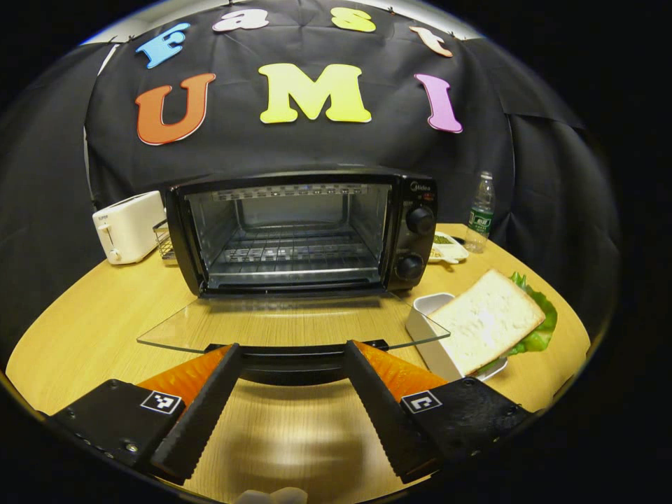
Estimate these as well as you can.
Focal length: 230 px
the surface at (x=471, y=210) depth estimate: 475 millimetres
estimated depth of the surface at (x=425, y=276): 399 millimetres
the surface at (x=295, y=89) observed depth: 499 millimetres
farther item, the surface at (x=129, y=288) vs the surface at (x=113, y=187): the surface at (x=113, y=187)
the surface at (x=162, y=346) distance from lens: 203 millimetres
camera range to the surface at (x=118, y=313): 230 millimetres
